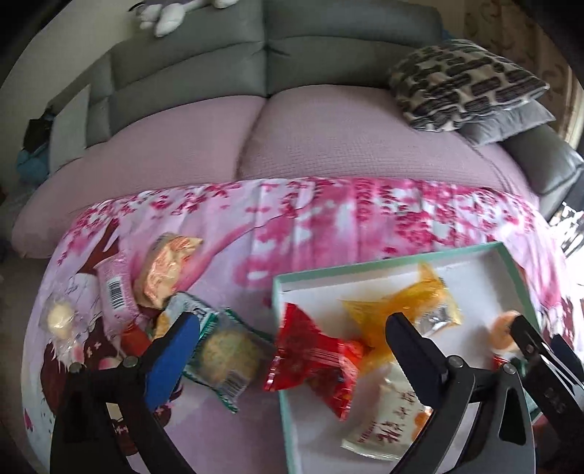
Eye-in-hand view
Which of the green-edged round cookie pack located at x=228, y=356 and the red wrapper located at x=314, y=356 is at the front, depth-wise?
The red wrapper
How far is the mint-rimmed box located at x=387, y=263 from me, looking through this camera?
Approx. 0.196 metres
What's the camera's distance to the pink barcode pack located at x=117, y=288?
Approx. 0.191 metres
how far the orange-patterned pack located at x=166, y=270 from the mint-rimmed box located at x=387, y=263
Approx. 0.223 metres
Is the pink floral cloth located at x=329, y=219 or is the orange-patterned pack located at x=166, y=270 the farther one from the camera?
The pink floral cloth
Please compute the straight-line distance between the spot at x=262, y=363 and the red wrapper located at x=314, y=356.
Approx. 0.058 metres
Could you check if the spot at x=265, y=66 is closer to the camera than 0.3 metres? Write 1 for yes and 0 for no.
0
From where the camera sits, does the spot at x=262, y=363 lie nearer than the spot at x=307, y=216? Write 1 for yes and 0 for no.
1
